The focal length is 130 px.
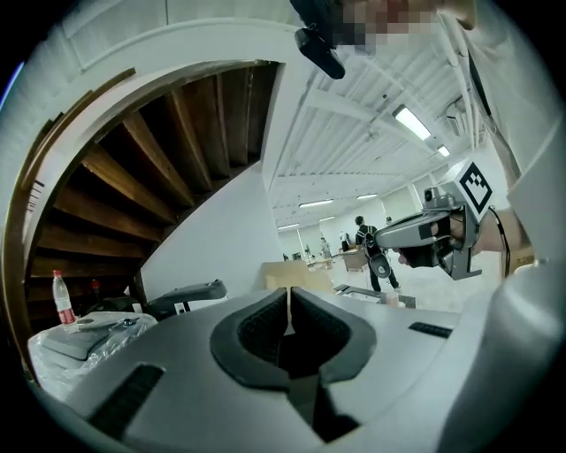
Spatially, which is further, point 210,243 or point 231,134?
point 210,243

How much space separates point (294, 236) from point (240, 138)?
5208mm

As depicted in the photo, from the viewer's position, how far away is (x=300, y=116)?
102.9 cm

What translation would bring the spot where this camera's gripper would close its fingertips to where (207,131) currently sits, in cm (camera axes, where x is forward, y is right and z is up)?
(69.0, -58.7, 75.6)

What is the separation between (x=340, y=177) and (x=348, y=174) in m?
0.19

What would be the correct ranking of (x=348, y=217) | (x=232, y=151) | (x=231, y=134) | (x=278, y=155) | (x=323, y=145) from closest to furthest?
(x=231, y=134) → (x=232, y=151) → (x=278, y=155) → (x=323, y=145) → (x=348, y=217)

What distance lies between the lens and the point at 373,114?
1089 millimetres

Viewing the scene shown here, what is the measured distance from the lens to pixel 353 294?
126.8cm

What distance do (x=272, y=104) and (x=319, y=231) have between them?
225.43 inches

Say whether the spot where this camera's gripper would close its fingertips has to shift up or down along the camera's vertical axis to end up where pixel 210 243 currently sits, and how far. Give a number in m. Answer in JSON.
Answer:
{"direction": "down", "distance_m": 0.157}

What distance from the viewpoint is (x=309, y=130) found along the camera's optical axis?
1509 mm

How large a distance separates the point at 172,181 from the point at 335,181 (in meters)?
3.32

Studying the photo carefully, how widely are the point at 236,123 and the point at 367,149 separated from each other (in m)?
2.38

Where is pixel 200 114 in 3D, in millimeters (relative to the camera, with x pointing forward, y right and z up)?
(646, -558, 732)

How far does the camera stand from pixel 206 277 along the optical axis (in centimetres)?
127.6

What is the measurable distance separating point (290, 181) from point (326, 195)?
1.87 m

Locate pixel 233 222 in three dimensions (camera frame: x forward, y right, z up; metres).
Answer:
(1.503, -0.591, 0.027)

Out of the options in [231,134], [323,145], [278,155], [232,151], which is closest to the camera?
[231,134]

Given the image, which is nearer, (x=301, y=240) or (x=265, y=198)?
(x=265, y=198)

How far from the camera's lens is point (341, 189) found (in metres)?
3.85

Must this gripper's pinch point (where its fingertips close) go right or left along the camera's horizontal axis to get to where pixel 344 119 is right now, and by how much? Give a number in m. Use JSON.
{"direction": "right", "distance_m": 0.768}

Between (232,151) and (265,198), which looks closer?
(232,151)

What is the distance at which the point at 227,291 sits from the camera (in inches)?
51.87

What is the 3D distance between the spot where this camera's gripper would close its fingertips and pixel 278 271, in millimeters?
1320

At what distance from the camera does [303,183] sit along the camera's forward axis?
9.651 feet

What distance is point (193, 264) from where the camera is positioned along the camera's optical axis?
1252mm

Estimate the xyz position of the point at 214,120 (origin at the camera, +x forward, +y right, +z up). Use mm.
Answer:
(737, -494, 736)
